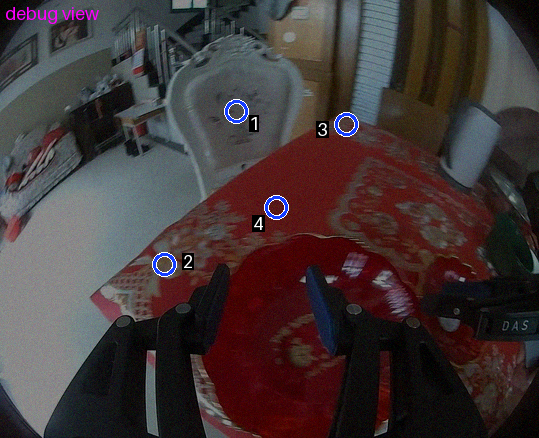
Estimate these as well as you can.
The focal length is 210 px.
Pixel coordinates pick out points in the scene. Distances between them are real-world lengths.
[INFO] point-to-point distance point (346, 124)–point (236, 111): 36.8 cm
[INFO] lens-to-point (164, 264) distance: 22.8 cm
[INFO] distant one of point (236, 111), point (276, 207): point (236, 111)
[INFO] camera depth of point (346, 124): 58.6 cm
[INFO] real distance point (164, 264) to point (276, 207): 17.2 cm
